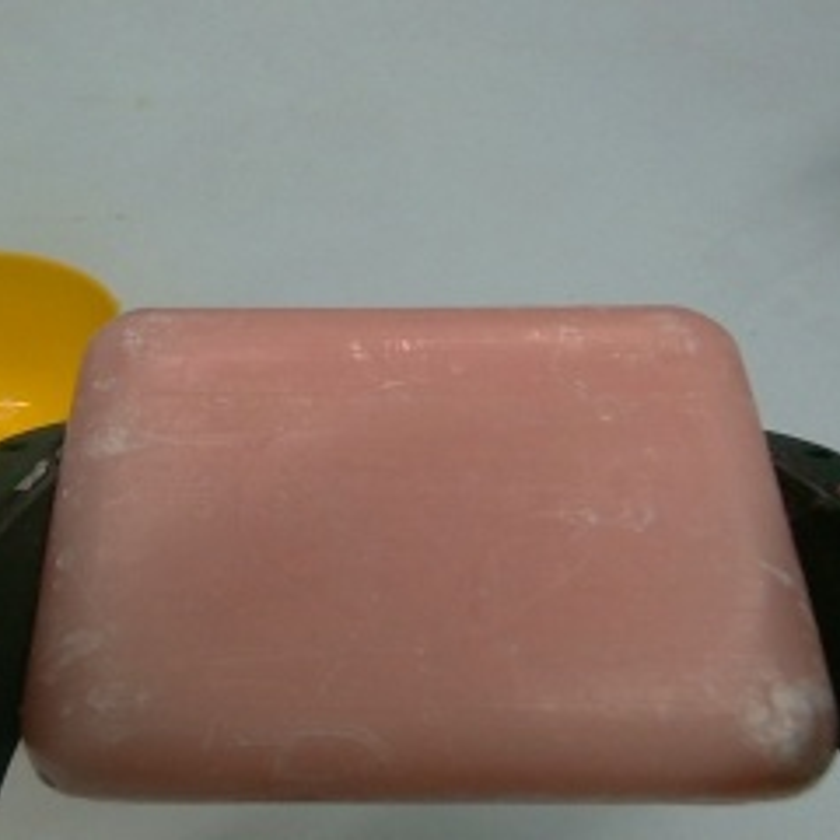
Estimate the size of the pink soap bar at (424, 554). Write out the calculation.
Actual size ≈ 7.2 cm
Endpoints: (50, 554), (792, 554)
Size in the image = 792 − 50 = 742 px
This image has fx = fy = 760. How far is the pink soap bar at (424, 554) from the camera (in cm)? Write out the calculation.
Distance = focal length × actual size ÷ size in the image = 760 × 7.2 ÷ 742 = 7.4 cm
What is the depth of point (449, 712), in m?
0.066
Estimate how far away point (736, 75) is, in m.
0.332
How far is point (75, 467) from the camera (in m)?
0.078
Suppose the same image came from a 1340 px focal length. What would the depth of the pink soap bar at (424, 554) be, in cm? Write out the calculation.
Distance = focal length × actual size ÷ size in the image = 1340 × 7.2 ÷ 742 = 13.0 cm
